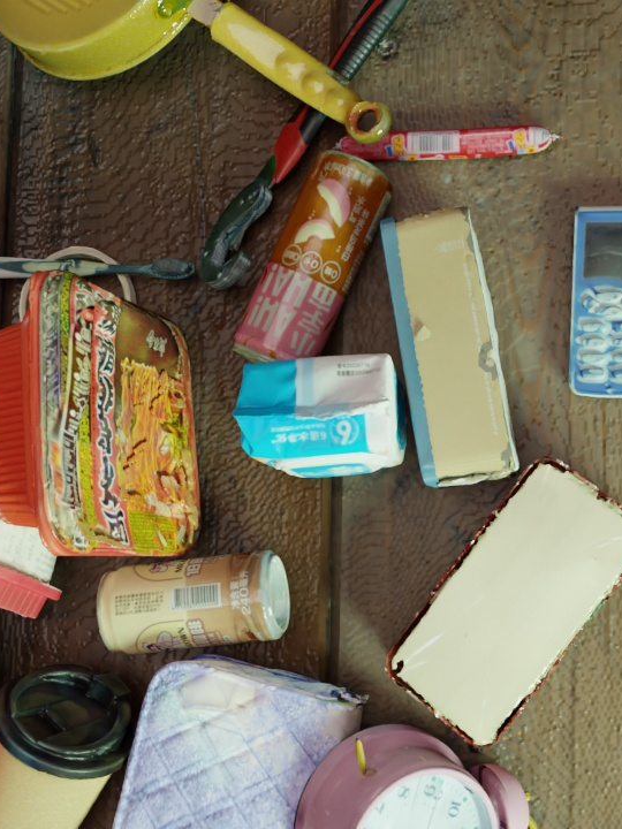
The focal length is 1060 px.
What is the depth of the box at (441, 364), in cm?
66.4
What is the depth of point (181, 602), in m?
0.664
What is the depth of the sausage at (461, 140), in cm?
71.3
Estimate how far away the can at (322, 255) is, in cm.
70.2
